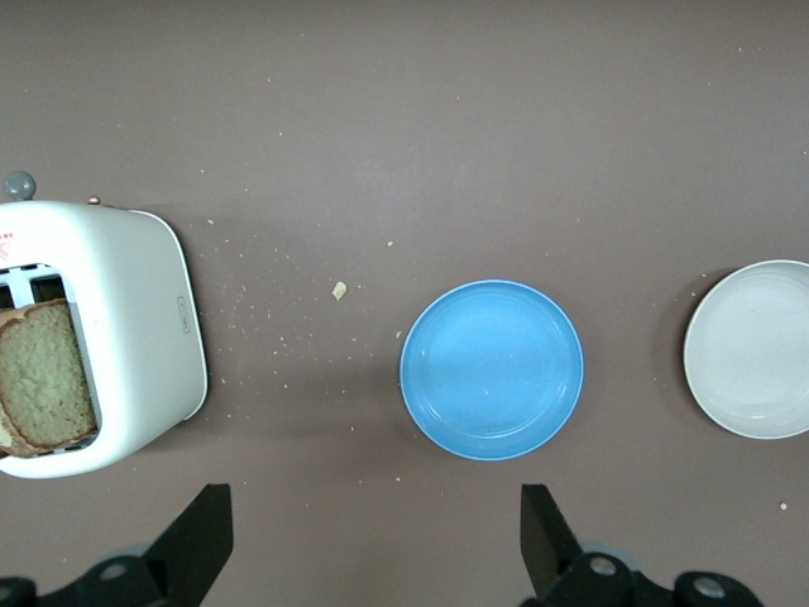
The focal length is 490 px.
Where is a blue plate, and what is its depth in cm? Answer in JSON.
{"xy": [493, 361], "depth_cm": 54.6}
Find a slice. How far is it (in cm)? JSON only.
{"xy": [46, 405], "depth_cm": 38.8}
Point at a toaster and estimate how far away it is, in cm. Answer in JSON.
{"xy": [110, 259], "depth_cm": 39.3}
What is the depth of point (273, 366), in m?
0.55
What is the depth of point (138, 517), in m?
0.56
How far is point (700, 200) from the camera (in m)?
0.54
